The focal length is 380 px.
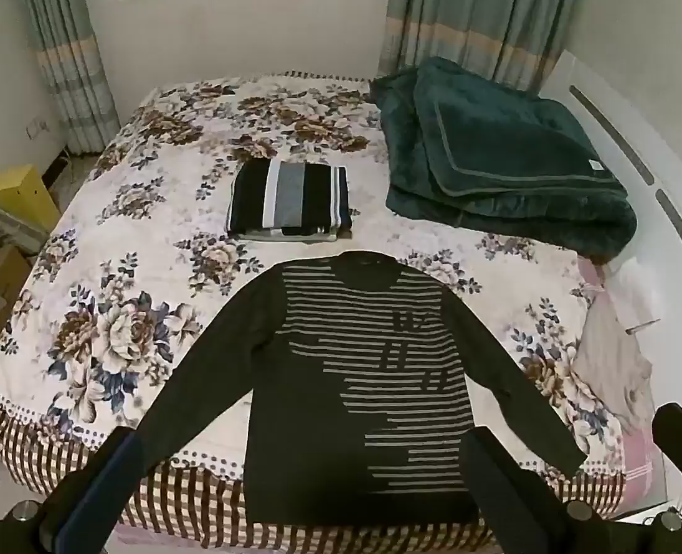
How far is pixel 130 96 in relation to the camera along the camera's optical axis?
182.5 centimetres

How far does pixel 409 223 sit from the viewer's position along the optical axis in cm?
107.7

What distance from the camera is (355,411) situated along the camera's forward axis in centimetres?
73.1

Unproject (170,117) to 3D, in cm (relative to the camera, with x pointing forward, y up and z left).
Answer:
(132.9, 65.9, 65.9)

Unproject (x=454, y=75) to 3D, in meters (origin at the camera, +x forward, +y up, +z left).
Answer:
(1.311, 0.799, -0.461)

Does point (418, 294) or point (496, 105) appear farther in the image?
point (496, 105)

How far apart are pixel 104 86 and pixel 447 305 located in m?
2.122

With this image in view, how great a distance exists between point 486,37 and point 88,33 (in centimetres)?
201.3

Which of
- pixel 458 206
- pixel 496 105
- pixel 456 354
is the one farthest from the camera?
pixel 496 105

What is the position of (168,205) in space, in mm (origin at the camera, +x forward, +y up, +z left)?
(1033, 223, 503)

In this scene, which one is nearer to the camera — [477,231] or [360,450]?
[360,450]

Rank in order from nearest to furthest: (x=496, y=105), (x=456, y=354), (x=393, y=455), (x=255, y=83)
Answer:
(x=393, y=455) → (x=456, y=354) → (x=496, y=105) → (x=255, y=83)

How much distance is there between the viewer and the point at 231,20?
1521 mm

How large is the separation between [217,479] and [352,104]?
138.5 centimetres

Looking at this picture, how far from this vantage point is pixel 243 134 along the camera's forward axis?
126.5cm

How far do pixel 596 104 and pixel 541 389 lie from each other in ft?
4.079

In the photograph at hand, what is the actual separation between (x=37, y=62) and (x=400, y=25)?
199.7cm

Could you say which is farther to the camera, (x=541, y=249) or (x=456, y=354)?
(x=541, y=249)

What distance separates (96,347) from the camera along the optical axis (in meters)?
0.739

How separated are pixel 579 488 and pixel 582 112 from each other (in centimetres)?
144.6

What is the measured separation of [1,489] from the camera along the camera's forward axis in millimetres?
859

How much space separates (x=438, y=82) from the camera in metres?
1.174

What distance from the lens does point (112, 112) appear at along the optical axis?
1.821 metres
